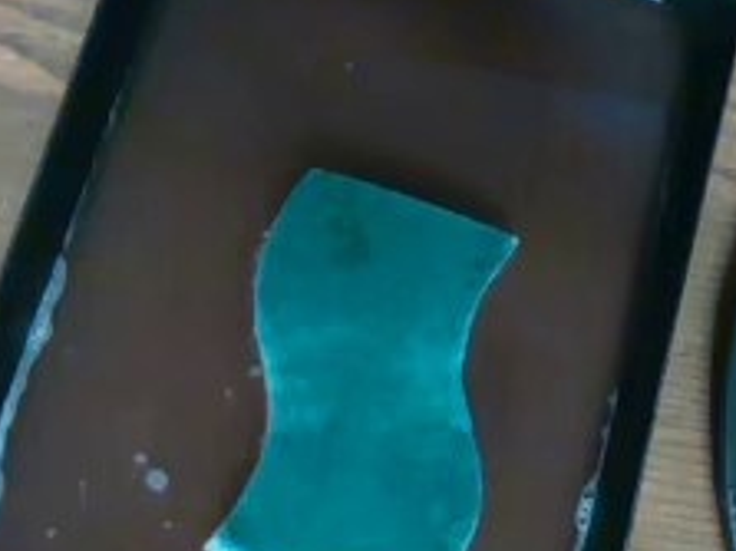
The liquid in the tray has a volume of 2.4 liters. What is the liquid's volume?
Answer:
The liquid's volume is 2.4 liters.
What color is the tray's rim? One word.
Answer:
Black
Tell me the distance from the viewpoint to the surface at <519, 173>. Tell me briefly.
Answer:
The surface at <519, 173> is at a depth of 35.6cm.
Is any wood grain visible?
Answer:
Yes, beside the tray.
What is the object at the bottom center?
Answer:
A wavy-edged sponge or cloth
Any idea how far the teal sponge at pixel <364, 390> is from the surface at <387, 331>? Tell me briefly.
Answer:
The teal sponge at pixel <364, 390> and the surface at <387, 331> sit about 2.0cm from each other.
